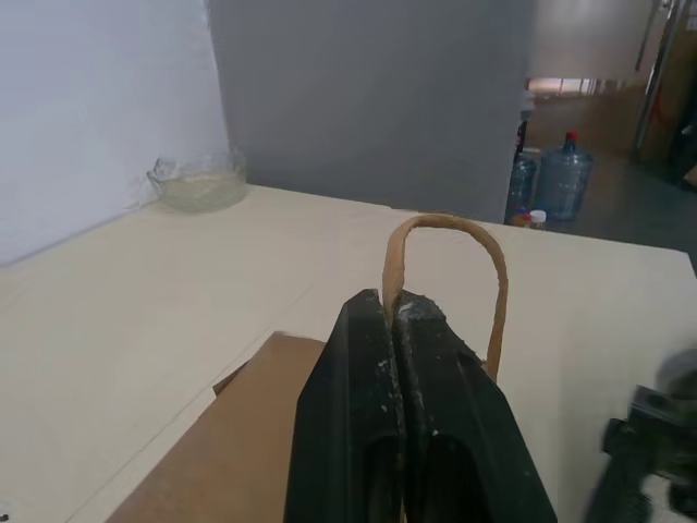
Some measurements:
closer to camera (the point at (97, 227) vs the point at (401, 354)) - The point at (401, 354)
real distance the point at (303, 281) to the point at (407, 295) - 409 millimetres
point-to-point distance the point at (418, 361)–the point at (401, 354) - 4 millimetres
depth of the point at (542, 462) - 283 millimetres
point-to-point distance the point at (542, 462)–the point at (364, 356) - 272 millimetres
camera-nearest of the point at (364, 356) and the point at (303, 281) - The point at (364, 356)
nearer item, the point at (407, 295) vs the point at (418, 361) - The point at (418, 361)
